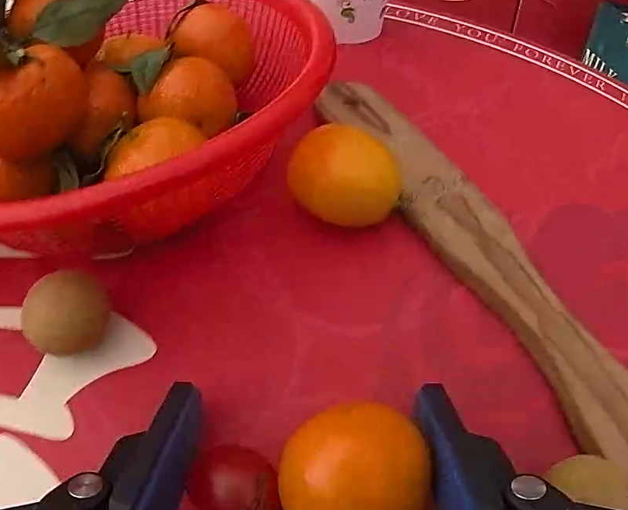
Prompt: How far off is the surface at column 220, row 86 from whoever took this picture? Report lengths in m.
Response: 0.161m

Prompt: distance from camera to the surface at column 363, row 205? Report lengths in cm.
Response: 14.6cm

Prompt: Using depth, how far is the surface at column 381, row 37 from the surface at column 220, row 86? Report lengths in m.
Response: 0.139m

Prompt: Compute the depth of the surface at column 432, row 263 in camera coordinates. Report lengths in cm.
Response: 15.5cm

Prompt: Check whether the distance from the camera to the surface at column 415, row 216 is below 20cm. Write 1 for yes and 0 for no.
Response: 1

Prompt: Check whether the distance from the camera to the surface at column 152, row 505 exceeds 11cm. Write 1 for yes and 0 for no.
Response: 0

